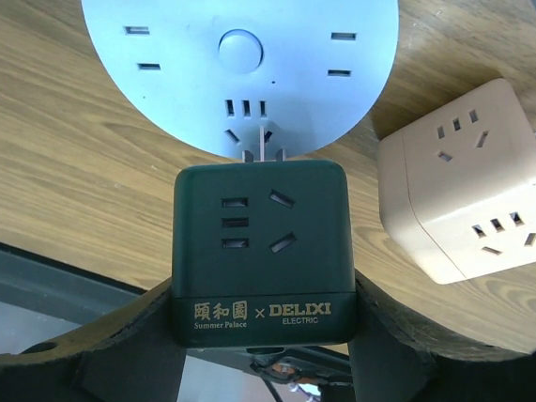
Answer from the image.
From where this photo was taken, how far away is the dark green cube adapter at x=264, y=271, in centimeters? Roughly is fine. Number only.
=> 11
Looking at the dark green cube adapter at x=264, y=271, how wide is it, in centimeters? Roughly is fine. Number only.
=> 6
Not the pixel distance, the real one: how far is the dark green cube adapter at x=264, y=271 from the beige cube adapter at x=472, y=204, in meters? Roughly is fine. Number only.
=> 0.08
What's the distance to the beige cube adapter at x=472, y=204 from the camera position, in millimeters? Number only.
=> 128
